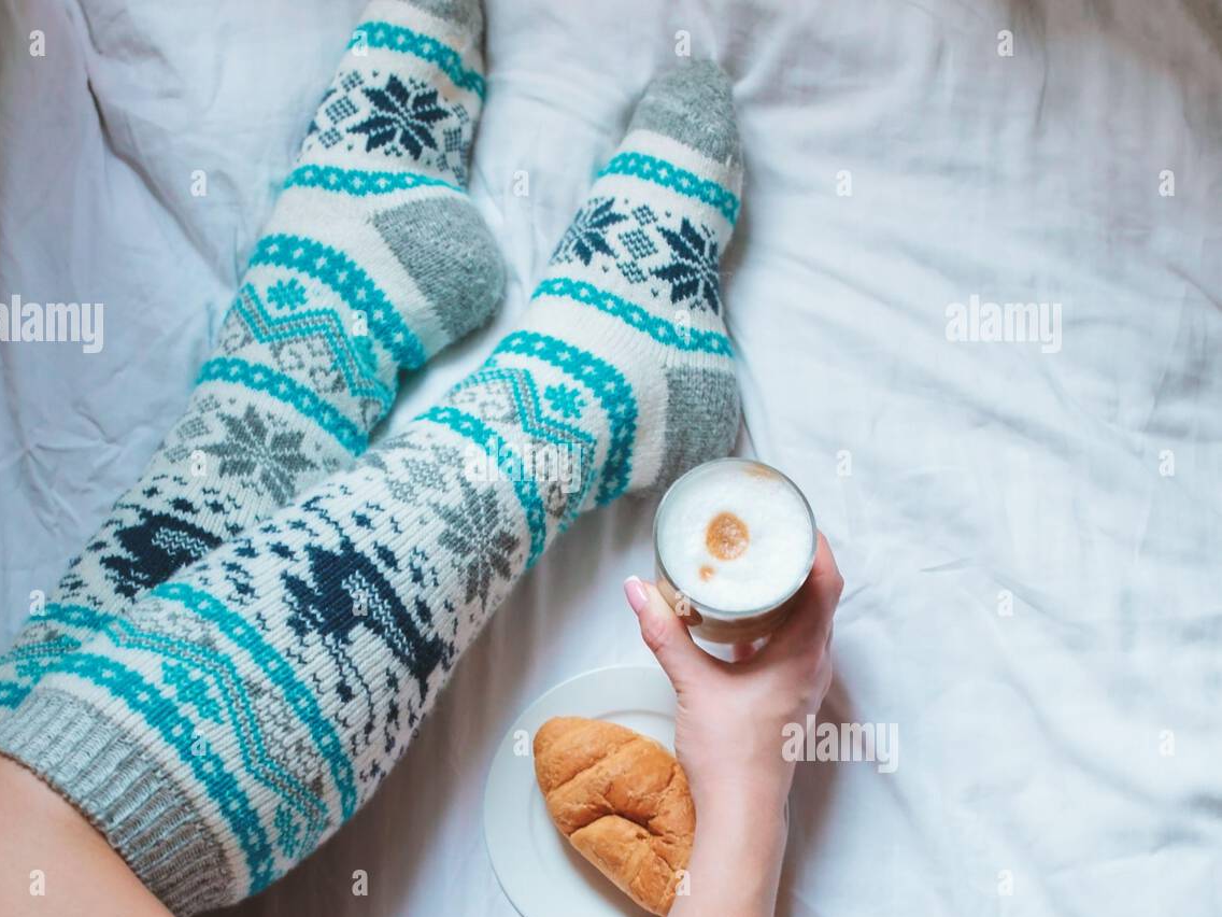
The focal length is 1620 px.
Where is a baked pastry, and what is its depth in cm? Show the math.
Position in the image: (619, 804)
Edges: (556, 718), (677, 888)
Apparent size = √((677 − 556)² + (888 − 718)²) = 209 px
Actual size ≈ 10.9 cm
Distance from the camera = focal length × actual size ÷ apparent size = 1620 × 10.9 ÷ 209 = 84.5 cm
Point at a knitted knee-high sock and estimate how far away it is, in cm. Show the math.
Position in the image: (407, 545)
Edges: (113, 846), (736, 139)
Apparent size = √((736 − 113)² + (846 − 139)²) = 942 px
Actual size ≈ 48.8 cm
Distance from the camera = focal length × actual size ÷ apparent size = 1620 × 48.8 ÷ 942 = 83.9 cm
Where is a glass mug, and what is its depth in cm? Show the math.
Position in the image: (709, 614)
Edges: (726, 457), (732, 643)
Apparent size = √((732 − 726)² + (643 − 457)²) = 186 px
Actual size ≈ 9.4 cm
Distance from the camera = focal length × actual size ÷ apparent size = 1620 × 9.4 ÷ 186 = 81.9 cm
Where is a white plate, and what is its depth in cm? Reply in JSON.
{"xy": [528, 821], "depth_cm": 88.7}
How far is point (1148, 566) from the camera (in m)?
0.915
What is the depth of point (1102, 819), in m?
0.883
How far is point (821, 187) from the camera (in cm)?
97.5
